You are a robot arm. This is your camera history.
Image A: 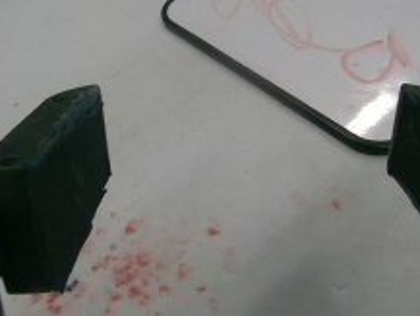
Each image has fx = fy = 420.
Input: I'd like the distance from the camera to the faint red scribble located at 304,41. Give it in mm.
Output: 198 millimeters
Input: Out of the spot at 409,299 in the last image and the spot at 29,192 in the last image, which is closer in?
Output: the spot at 29,192 in the last image
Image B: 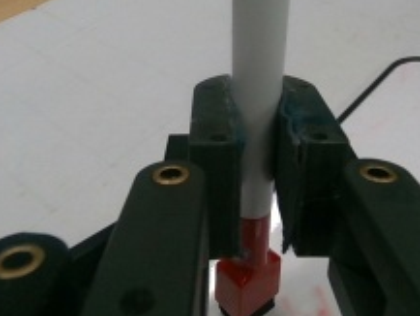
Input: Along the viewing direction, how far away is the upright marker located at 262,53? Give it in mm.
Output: 87 millimeters
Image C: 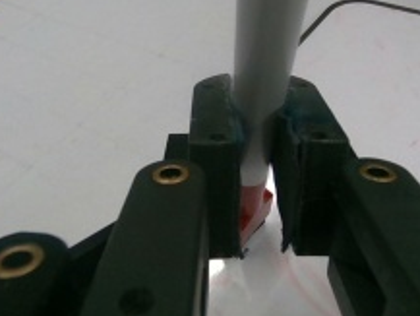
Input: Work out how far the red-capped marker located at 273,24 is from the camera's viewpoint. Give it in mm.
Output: 78 millimeters
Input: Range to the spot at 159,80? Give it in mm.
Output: 215 millimeters
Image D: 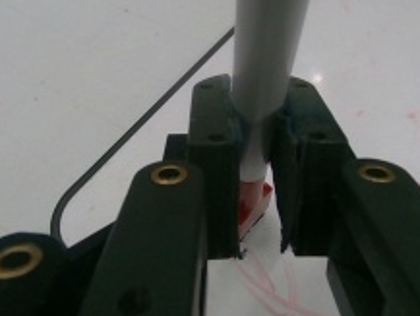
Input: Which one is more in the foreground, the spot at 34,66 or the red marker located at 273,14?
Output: the red marker located at 273,14
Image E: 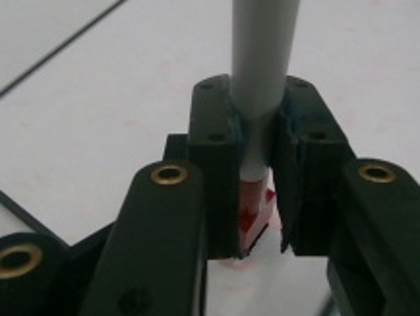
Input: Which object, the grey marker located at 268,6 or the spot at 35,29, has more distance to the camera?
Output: the spot at 35,29
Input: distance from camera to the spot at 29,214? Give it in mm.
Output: 154 millimeters
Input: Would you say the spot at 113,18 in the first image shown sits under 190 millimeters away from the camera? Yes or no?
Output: no
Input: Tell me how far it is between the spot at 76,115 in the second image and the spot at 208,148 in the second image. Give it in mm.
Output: 142 millimeters
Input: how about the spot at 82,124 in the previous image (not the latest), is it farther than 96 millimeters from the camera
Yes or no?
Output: yes
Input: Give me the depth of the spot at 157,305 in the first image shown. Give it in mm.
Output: 145 millimeters
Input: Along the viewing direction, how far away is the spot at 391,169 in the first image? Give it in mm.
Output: 111 millimeters
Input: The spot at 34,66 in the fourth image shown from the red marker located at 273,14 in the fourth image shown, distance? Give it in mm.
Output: 169 millimeters
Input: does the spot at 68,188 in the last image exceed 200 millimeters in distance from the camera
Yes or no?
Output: no
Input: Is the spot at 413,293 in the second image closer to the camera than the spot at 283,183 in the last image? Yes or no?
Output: yes
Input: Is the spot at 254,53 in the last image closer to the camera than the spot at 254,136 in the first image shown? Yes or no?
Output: yes
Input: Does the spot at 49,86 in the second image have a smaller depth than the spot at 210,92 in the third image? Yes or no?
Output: no
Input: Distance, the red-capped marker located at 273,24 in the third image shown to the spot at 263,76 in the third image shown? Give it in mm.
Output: 13 millimeters
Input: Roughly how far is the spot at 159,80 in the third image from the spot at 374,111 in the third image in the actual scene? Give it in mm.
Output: 106 millimeters
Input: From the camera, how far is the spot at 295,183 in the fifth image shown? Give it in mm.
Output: 85 millimeters
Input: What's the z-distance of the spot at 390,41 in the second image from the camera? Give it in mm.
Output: 236 millimeters
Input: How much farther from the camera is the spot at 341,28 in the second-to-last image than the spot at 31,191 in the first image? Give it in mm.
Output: 118 millimeters
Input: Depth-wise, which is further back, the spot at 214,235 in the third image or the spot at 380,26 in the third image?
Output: the spot at 380,26 in the third image
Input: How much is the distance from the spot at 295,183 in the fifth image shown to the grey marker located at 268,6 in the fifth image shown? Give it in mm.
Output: 35 millimeters
